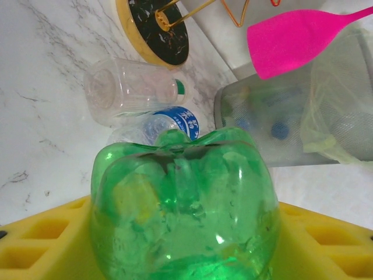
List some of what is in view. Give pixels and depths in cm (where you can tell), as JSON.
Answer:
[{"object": "clear bottle", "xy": [131, 87]}, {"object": "marble", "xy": [40, 116], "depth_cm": 21.1}, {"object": "blue-labelled bottle", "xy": [172, 119], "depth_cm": 28.4}]

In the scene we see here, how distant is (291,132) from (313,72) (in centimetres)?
10.8

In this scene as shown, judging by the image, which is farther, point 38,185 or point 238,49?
point 238,49

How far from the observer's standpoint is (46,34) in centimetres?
22.9

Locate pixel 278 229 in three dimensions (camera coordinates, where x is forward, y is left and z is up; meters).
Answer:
(0.073, -0.030, -0.029)

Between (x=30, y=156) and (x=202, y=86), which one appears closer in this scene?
(x=30, y=156)

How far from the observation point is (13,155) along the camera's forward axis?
188mm

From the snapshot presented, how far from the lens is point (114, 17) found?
1.020 ft

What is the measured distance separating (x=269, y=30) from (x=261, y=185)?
0.294 m

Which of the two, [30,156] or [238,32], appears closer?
[30,156]

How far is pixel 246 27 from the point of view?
21.34 inches

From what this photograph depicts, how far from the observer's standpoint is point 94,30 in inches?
11.02

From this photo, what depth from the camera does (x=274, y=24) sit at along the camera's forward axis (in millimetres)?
302

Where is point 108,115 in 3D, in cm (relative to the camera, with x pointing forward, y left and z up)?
(25.0, 8.5, 2.6)

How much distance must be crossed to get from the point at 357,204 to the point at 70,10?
2.454 feet

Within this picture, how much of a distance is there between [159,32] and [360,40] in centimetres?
31.9

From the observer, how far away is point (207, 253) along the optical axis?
60 mm

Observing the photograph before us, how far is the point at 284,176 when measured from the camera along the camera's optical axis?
73.7 cm
